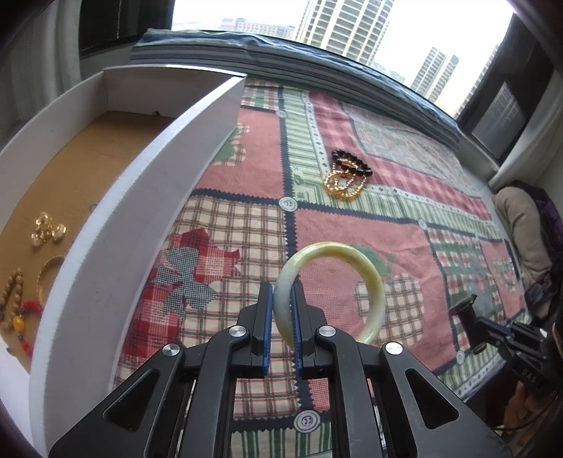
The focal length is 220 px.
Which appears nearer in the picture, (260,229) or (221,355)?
(221,355)

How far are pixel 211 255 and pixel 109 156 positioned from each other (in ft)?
0.763

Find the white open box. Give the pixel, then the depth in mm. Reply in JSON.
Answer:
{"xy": [140, 197], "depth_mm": 130}

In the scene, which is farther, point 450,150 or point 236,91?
point 450,150

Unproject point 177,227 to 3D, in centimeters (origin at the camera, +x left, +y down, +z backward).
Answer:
(10.6, -0.7, -20.9)

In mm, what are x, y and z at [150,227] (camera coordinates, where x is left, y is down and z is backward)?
(109, -5, -161)

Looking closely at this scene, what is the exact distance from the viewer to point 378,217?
30.0 centimetres

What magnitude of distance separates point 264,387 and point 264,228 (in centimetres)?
16.1

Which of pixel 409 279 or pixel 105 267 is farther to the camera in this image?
pixel 409 279

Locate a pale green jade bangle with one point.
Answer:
(355, 261)

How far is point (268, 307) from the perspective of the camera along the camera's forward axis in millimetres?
98

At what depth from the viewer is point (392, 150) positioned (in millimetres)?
448

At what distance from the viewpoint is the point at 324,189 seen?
0.301 m

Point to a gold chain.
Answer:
(341,183)

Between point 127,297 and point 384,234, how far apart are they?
31.3 cm

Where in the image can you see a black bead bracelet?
(352, 164)

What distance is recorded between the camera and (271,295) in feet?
0.371

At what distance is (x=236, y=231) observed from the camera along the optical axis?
0.228 meters

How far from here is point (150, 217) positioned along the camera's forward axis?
156 millimetres

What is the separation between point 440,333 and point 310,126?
1.406ft

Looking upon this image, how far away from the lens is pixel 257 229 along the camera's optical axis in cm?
23.4
